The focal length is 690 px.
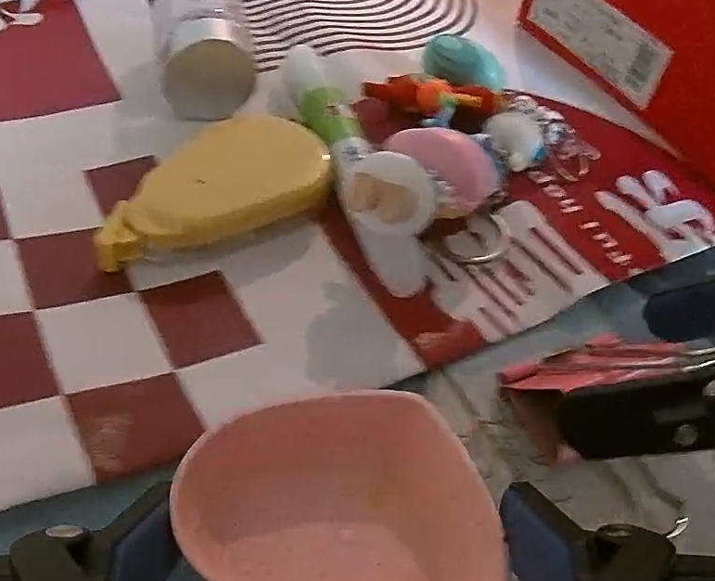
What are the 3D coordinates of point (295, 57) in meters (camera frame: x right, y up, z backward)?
(-0.027, 0.104, -0.297)

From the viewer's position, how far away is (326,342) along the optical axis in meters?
0.208

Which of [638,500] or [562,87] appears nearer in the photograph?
[638,500]

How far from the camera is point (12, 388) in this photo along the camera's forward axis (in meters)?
0.168

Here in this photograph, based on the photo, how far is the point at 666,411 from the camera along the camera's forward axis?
0.144 meters

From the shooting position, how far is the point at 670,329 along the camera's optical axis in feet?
0.698

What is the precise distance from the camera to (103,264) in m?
0.206

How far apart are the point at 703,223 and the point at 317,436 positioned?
230mm

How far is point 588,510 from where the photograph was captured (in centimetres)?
18.5

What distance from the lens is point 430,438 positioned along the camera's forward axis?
0.154m

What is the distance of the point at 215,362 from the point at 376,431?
60 millimetres

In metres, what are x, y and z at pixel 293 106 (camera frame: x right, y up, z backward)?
(-0.027, 0.079, -0.290)

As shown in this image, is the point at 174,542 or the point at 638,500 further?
the point at 638,500

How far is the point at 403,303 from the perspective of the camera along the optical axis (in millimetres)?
225

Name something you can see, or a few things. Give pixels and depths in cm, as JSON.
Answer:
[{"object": "open red shoebox", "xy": [713, 83], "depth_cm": 30.8}, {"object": "pink heart-shaped dish", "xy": [342, 537], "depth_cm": 14.6}, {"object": "yellow case", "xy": [226, 189], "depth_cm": 22.3}]

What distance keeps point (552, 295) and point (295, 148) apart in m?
0.105

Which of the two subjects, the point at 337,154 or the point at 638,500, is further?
the point at 337,154

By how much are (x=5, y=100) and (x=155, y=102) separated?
6.6 cm
